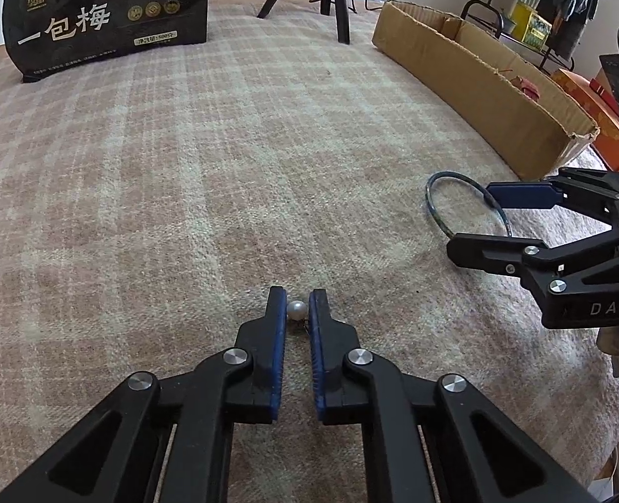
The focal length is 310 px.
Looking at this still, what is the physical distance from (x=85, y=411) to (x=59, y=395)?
1.5 centimetres

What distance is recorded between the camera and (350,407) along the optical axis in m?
0.07

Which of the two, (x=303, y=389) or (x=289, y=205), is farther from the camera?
(x=289, y=205)

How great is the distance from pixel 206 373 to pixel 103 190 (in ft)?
0.42

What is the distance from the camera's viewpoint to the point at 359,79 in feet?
0.81

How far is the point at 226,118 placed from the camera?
0.19m

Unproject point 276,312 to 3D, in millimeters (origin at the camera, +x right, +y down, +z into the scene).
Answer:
(-11, 21, 104)

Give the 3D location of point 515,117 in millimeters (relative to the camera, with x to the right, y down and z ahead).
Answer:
(172, -104, 192)

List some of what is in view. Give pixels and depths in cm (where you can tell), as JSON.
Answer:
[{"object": "small pearl earring", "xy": [297, 310], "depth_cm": 12.5}, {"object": "bangle", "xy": [429, 197]}, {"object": "plaid blanket", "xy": [145, 184], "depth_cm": 14.8}]

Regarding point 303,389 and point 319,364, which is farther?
point 303,389

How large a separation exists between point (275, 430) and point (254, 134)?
0.17 meters

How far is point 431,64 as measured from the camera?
0.25 metres

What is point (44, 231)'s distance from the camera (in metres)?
0.12

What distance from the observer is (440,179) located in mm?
190

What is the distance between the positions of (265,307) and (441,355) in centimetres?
8.4

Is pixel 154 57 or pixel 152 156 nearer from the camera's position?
pixel 152 156

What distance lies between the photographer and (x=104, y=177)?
0.476 feet

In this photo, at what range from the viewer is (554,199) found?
6.10 inches
